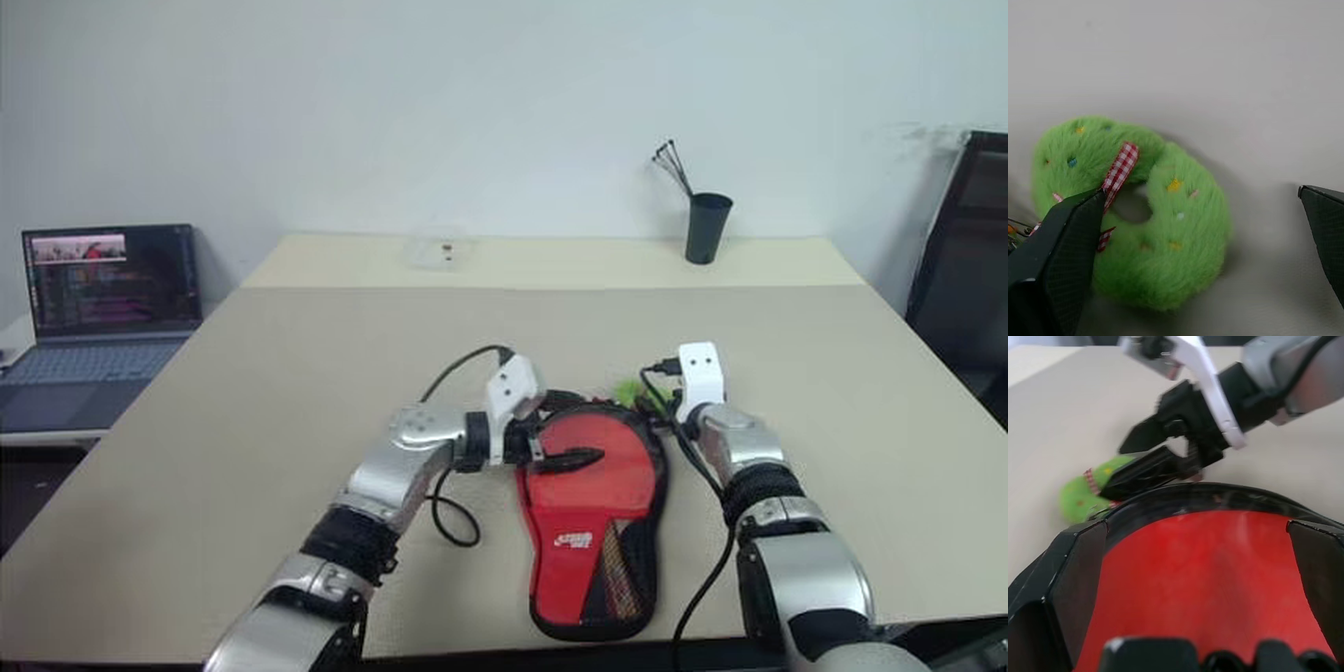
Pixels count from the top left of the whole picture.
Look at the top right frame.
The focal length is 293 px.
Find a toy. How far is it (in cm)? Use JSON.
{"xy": [1161, 231], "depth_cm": 9.2}
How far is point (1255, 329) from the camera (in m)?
0.090
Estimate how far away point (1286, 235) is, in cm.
10.2
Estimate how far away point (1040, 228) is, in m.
0.069
